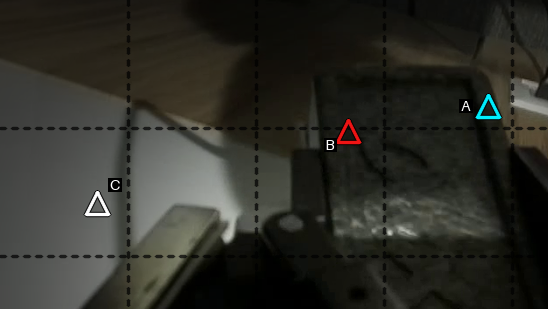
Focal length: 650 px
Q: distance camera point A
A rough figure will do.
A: 165 millimetres
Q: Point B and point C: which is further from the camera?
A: point C
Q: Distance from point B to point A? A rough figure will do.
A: 38 millimetres
